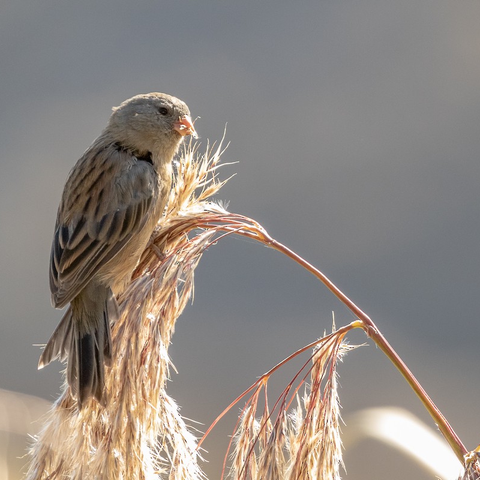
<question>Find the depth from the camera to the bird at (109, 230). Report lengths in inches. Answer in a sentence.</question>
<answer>Relative to the camera, the bird at (109, 230) sits at a depth of 14 in.</answer>
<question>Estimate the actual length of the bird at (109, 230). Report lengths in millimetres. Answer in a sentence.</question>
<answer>The true length of the bird at (109, 230), not its pixel size, is 110 mm.</answer>
